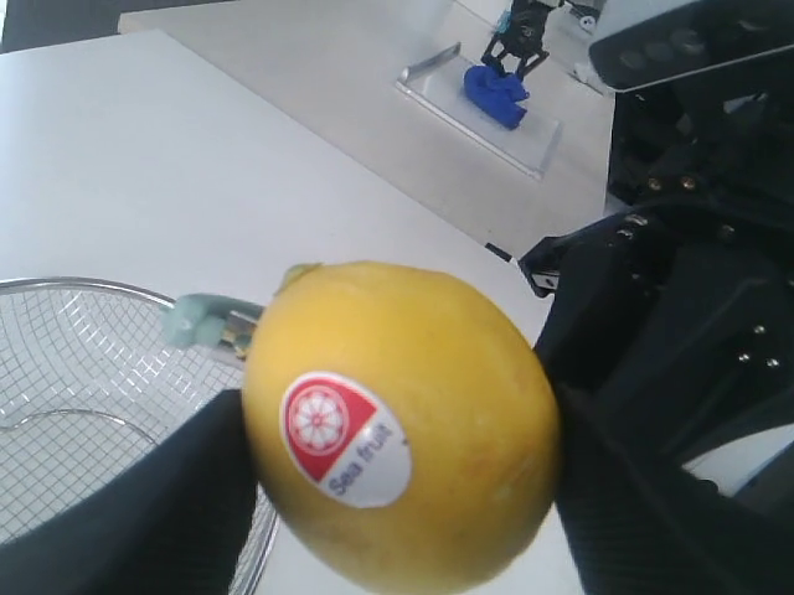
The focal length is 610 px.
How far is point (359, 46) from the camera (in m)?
1.112
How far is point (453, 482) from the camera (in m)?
0.093
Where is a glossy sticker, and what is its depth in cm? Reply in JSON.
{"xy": [343, 434], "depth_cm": 9.3}
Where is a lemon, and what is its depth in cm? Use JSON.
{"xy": [422, 372], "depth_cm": 9.4}
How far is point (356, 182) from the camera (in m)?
0.720
